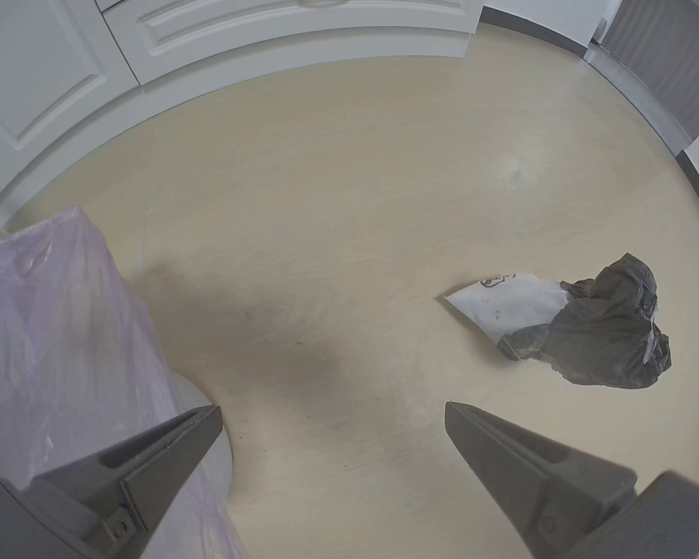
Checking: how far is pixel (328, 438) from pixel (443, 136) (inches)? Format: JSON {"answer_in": 17.4}
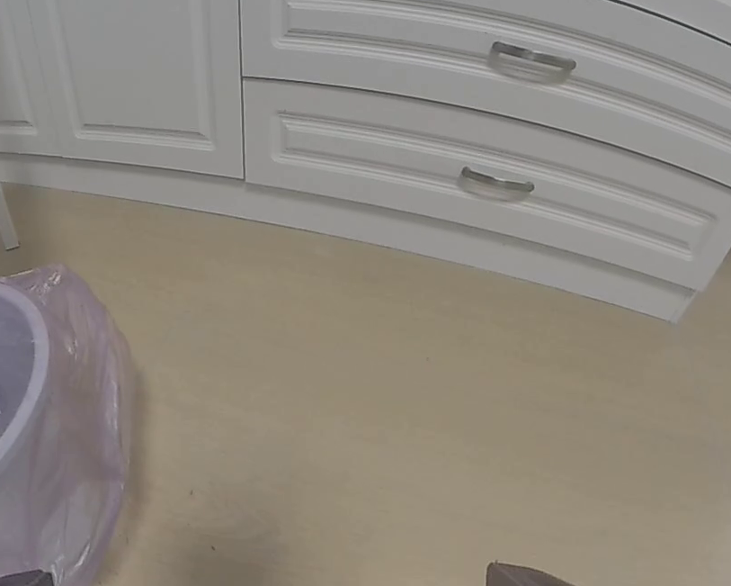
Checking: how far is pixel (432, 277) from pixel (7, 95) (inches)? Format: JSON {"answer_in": 34.7}
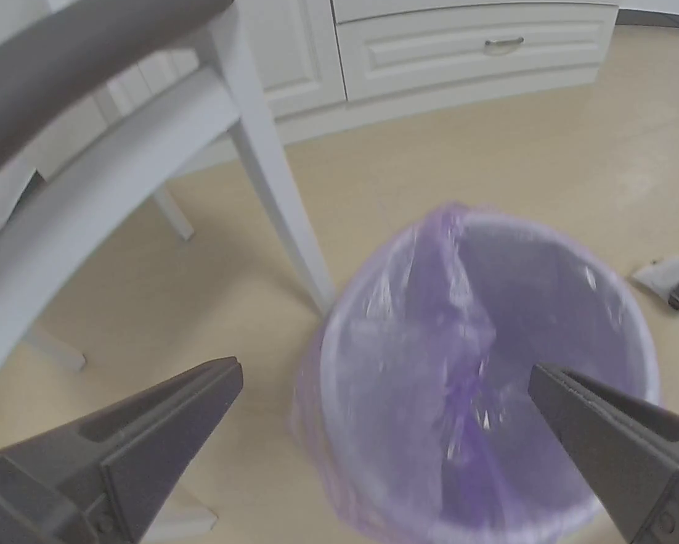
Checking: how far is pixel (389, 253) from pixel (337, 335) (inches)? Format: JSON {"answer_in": 2.7}
